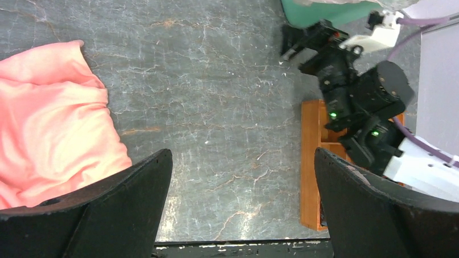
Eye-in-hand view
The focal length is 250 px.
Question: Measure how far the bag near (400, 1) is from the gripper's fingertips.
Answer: about 0.339 meters

